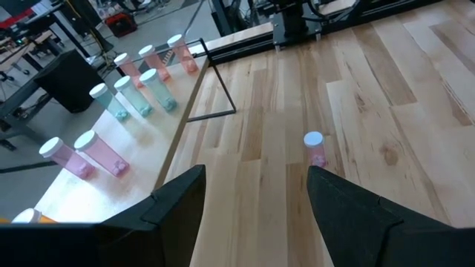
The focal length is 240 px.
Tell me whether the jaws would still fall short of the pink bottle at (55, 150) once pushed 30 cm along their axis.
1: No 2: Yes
1
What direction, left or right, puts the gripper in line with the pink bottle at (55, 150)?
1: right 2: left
2
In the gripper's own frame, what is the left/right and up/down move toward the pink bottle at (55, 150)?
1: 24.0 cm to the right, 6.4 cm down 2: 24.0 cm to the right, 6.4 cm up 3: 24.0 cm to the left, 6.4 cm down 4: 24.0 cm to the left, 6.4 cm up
3
